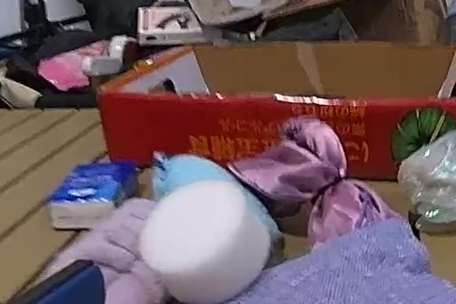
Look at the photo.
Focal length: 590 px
If you stood behind the lens, would the blue tissue pack be on your right compared to the pink satin bow?
Answer: no
If the image were flipped top to bottom before planning, on which side, right or left, would the pink satin bow appear?
Answer: right
With focus locked on the white foam cylinder at (206, 241), does the blue tissue pack sit behind the focus or in front of the focus?
Answer: behind the focus
Moving the blue tissue pack which way, left or right, would make it more off-centre in the picture?
Answer: left
Someone says the white foam cylinder at (206, 241) is farther from the camera than the blue tissue pack. Are they right?
Answer: no
